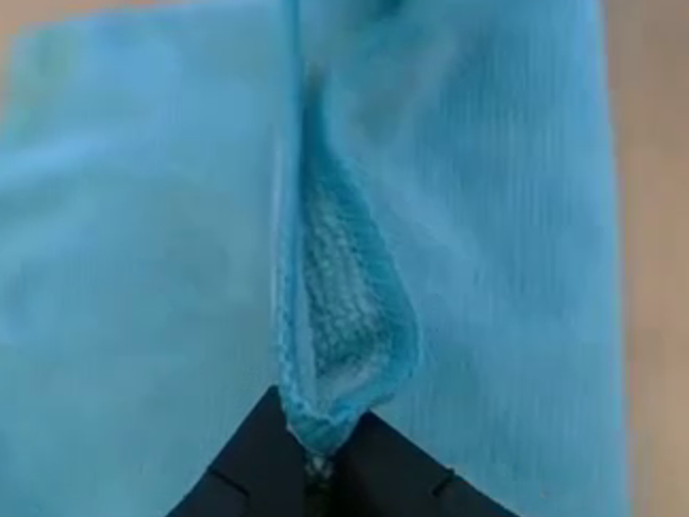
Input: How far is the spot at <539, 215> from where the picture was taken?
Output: ~17.6 centimetres
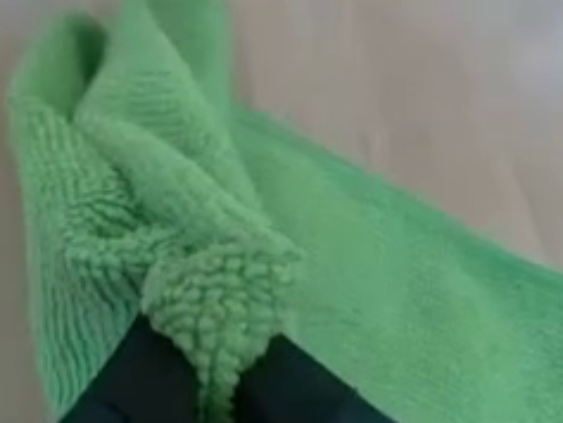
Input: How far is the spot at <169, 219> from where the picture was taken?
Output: ~11.8 centimetres
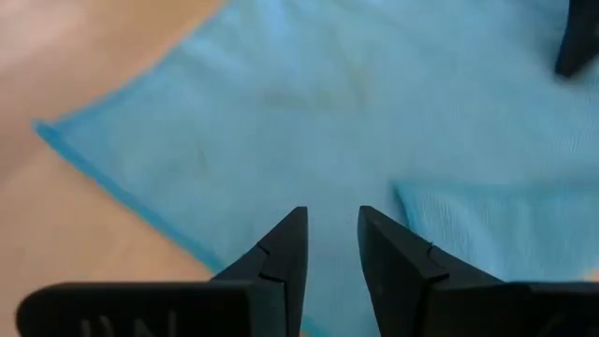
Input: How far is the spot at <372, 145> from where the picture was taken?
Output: ~16.4 centimetres
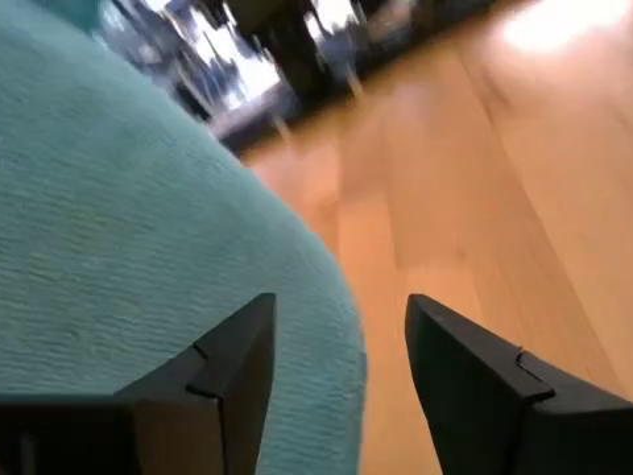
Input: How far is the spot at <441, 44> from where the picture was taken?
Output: ~48.5 centimetres
